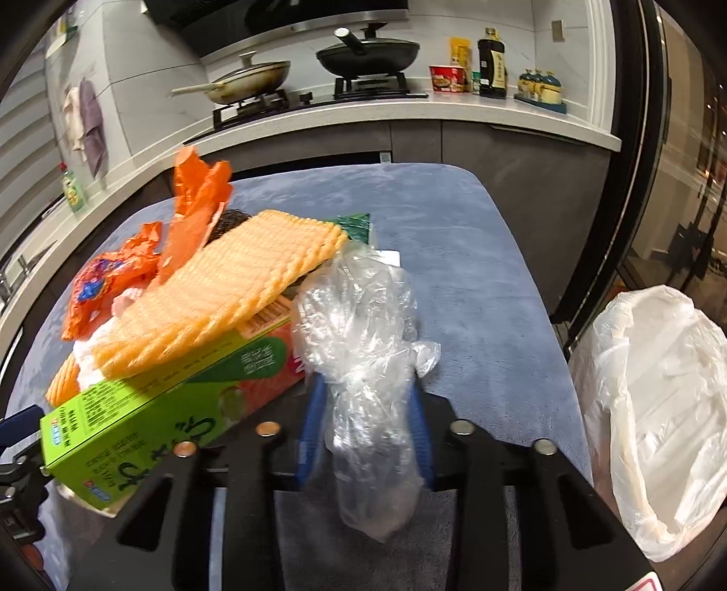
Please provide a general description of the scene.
The photo shows a kitchen in which a dark gripper holds a crumpled clear plastic bag above a blue-grey table. A green box, an orange textured item and orange wrappers are piled on the left of the table, while a bin lined with a white bag stands on the right. Behind the table, a curved counter holds a stove with cookware and several food containers.
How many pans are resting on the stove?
Two
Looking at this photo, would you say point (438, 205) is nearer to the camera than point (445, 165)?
Yes.
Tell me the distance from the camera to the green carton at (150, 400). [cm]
Roughly 7.9 centimetres.
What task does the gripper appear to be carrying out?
Clearing rubbish from a table
